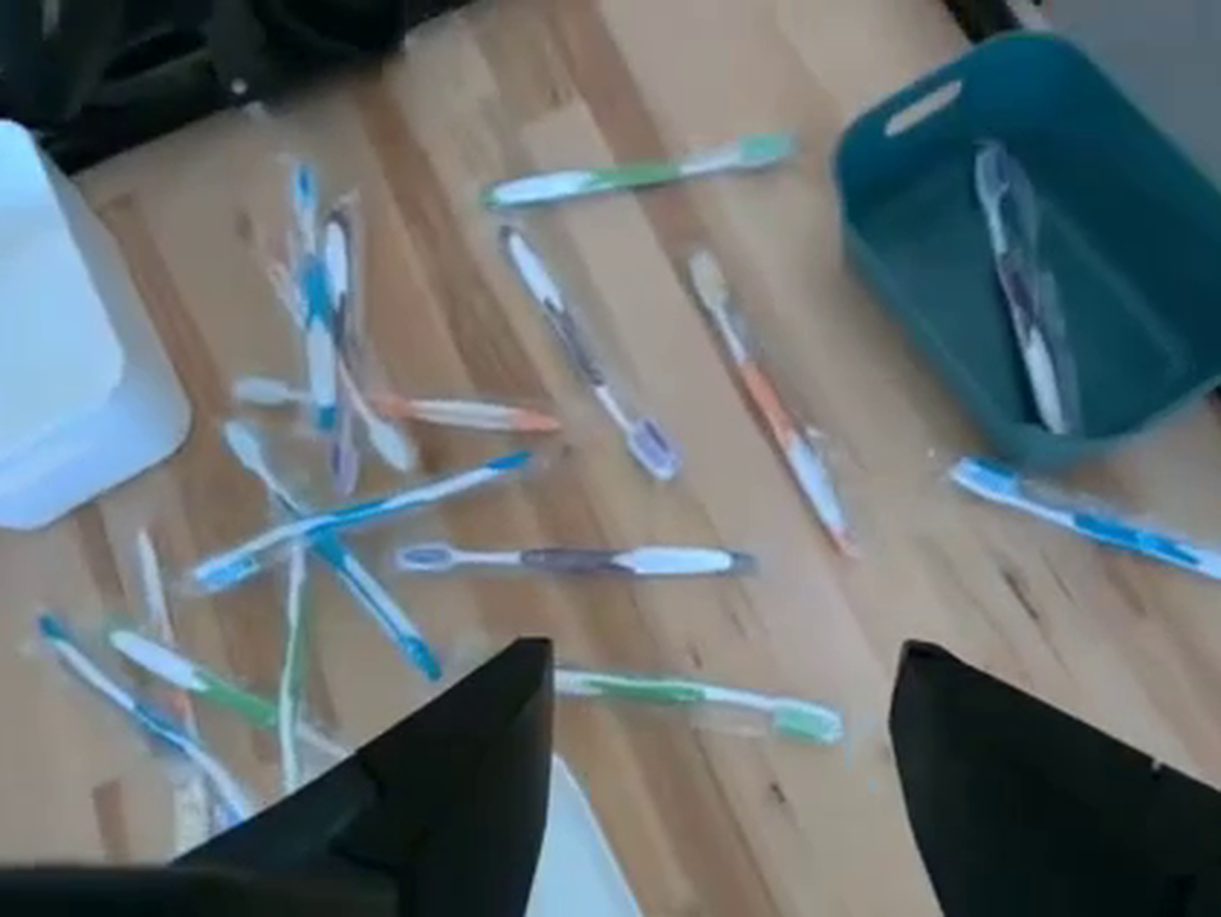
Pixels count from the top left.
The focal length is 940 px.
How wide is the teal bin @ (1179, 287), so I know how far to open the claw, in millimeters? Roughly is fine.
Answer: 154 mm
